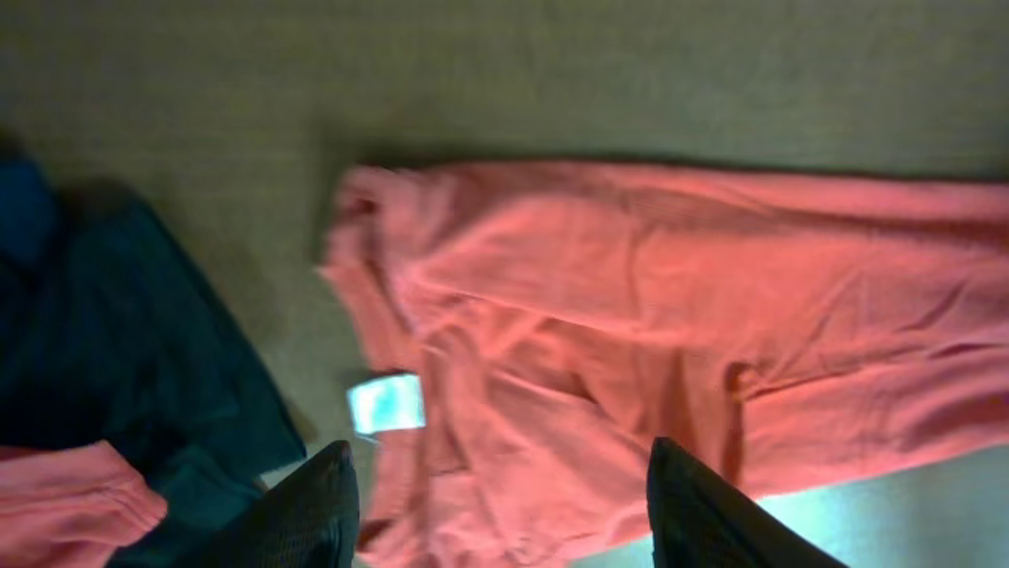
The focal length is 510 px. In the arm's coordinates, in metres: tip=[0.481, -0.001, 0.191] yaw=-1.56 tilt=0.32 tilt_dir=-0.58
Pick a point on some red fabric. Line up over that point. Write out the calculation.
Red fabric: pixel (82, 507)
Going straight down, the gripper lands at: (441, 280)
Gap right in the image ≈ -0.147 m
Gap up in the image ≈ -0.075 m
Image right, in the arm's axes = (cos(yaw), sin(yaw)) = (cos(-1.56), sin(-1.56)) = (0.011, -1.000)
Image up, in the arm's axes = (-sin(yaw), cos(yaw)) = (1.000, 0.011)
Move = gap right × image right + gap up × image up = -0.147 × (0.011, -1.000) + (-0.075) × (1.000, 0.011) = (-0.077, 0.146) m
Goal = tip + move = (0.481, -0.001) + (-0.077, 0.146) = (0.404, 0.145) m
Distance to move = √((-0.077)² + 0.146²) = 0.165 m
Lined up before moving (within 0.02 m)? 0.165 ≥ 0.02, so no
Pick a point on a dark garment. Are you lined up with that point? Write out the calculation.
Dark garment: pixel (131, 368)
Going straight down, the gripper lands at: (441, 280)
Gap right in the image ≈ -0.155 m
Gap up in the image ≈ -0.039 m
Image right, in the arm's axes = (cos(yaw), sin(yaw)) = (cos(-1.56), sin(-1.56)) = (0.011, -1.000)
Image up, in the arm's axes = (-sin(yaw), cos(yaw)) = (1.000, 0.011)
Move = gap right × image right + gap up × image up = -0.155 × (0.011, -1.000) + (-0.039) × (1.000, 0.011) = (-0.041, 0.155) m
Goal = tip + move = (0.481, -0.001) + (-0.041, 0.155) = (0.440, 0.154) m
Distance to move = √((-0.041)² + 0.155²) = 0.160 m
Lined up (within 0.02 m)? 0.160 ≥ 0.02, so no
